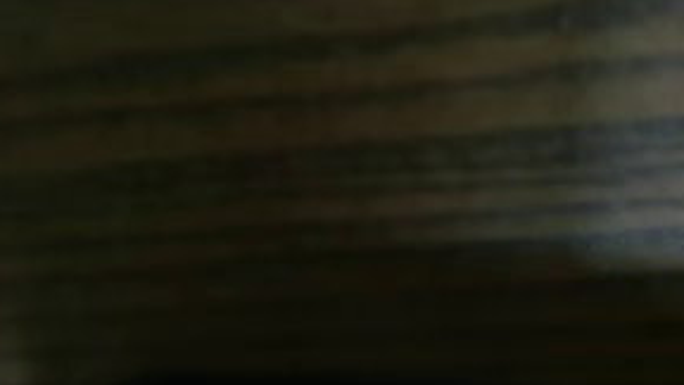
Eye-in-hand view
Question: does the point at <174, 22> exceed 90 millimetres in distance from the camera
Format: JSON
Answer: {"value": true}

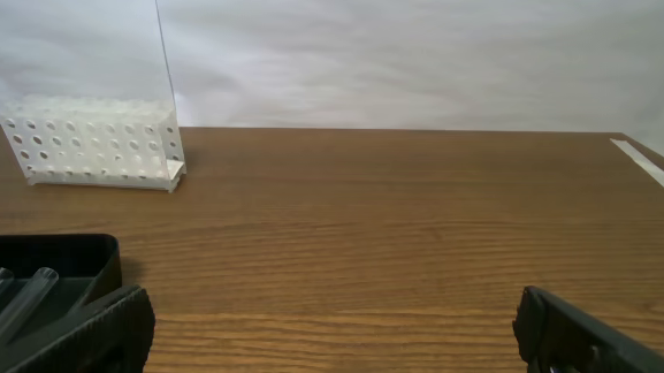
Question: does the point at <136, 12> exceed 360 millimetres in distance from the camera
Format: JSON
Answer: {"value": true}

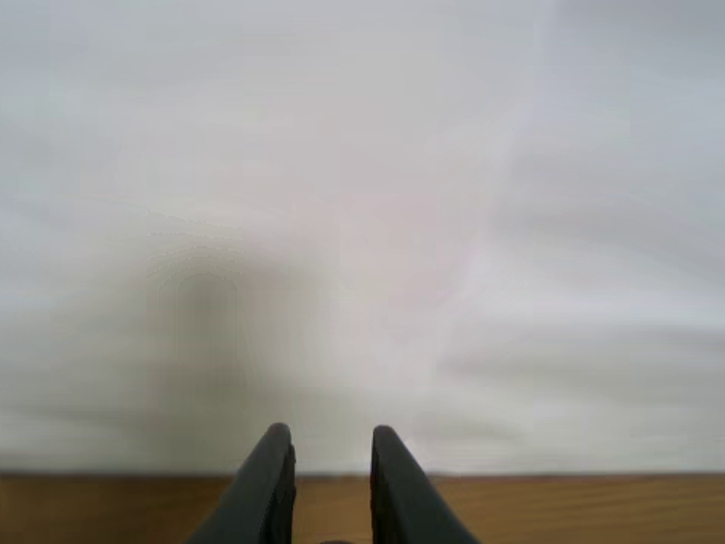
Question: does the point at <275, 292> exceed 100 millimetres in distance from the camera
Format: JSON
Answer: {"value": true}

